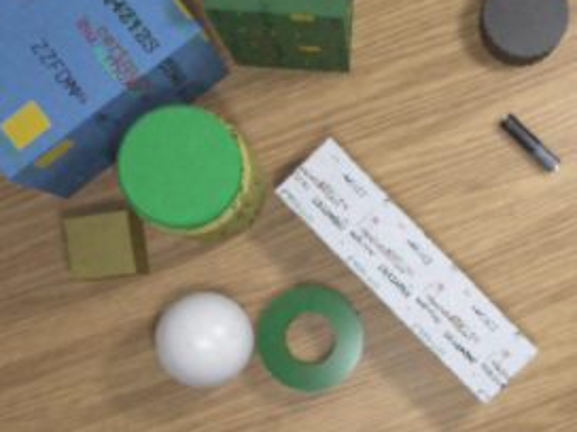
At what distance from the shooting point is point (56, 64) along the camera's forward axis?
51.0cm

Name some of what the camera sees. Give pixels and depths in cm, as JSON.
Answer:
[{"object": "box", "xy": [406, 270], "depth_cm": 54.2}, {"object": "block", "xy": [107, 246], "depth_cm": 56.2}]

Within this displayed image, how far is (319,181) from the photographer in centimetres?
55.1

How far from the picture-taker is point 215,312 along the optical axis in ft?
1.774

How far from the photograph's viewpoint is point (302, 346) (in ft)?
1.915

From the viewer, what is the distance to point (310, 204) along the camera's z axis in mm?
550

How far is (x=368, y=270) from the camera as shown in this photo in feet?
1.786
